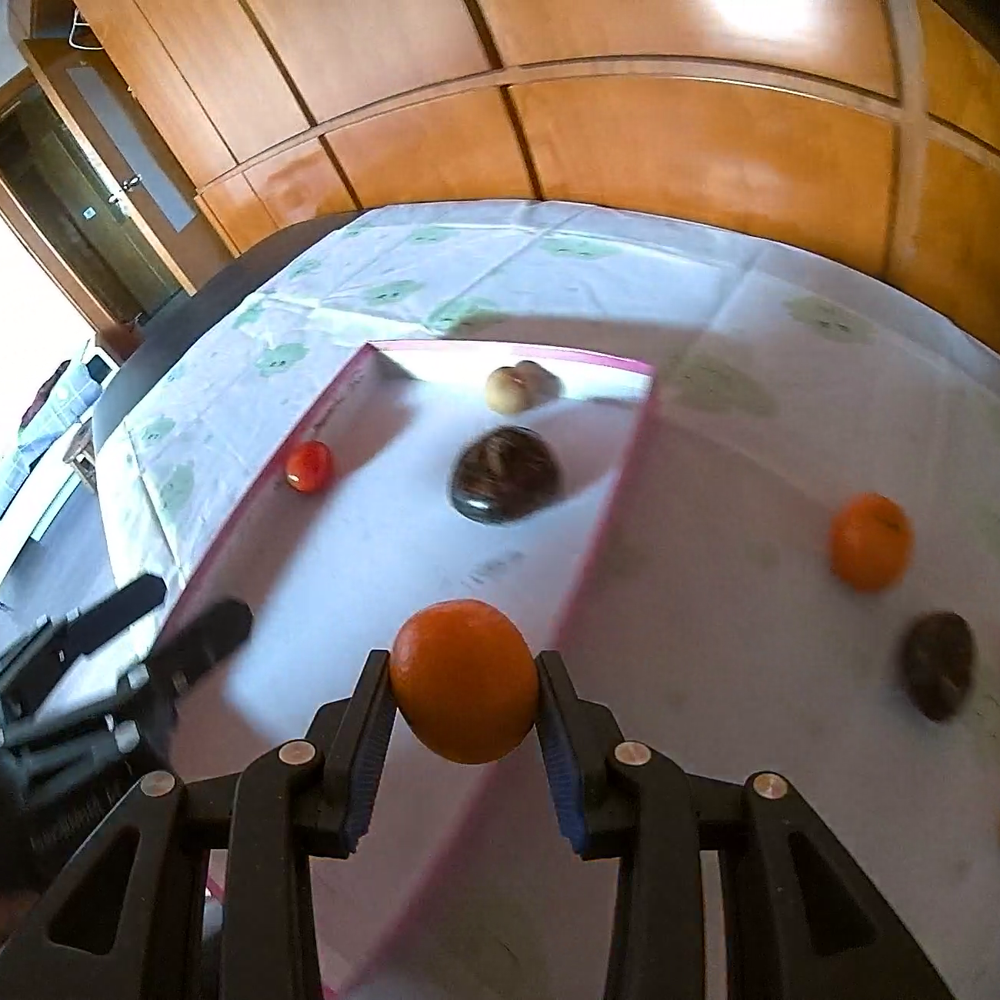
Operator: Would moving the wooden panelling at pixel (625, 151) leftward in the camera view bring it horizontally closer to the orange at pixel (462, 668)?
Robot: yes
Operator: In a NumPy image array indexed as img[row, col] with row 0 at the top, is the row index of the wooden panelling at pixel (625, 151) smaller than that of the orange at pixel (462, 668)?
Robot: yes
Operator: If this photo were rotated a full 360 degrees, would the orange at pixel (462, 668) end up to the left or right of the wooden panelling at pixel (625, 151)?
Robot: left
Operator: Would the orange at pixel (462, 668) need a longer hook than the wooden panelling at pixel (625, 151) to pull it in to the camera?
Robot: no
